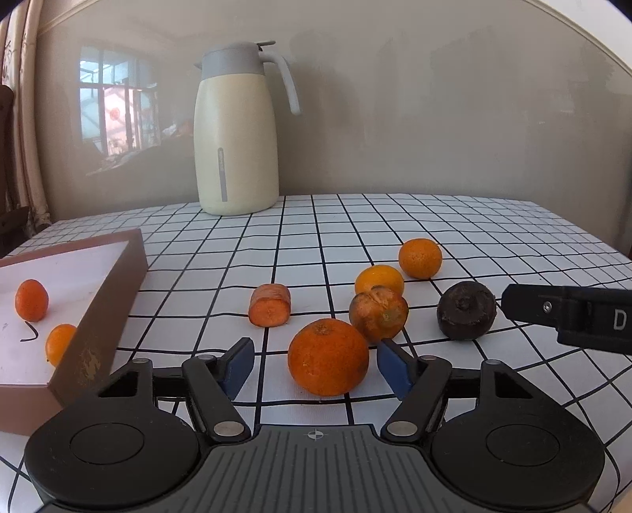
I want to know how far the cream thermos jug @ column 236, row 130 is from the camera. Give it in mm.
373 mm

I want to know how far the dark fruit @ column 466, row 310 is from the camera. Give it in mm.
174 mm

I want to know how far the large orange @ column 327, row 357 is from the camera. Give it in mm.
135 mm

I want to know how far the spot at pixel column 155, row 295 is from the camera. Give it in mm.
238 mm

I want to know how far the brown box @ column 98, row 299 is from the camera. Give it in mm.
154 mm

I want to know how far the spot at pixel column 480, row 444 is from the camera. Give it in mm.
50 mm

